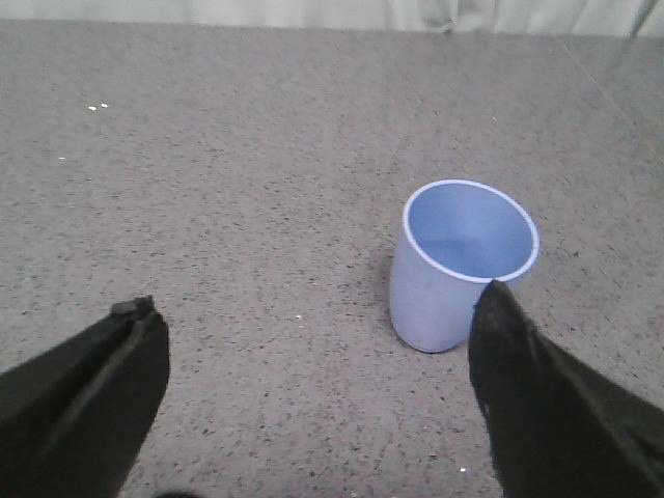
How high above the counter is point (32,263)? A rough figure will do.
0cm
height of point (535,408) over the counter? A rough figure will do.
23cm
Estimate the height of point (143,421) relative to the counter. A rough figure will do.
22cm
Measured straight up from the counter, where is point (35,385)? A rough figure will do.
24cm
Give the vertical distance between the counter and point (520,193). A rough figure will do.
0cm
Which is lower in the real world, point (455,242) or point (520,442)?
point (455,242)
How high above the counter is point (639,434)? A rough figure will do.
25cm
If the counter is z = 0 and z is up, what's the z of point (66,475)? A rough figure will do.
23cm
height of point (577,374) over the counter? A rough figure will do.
24cm
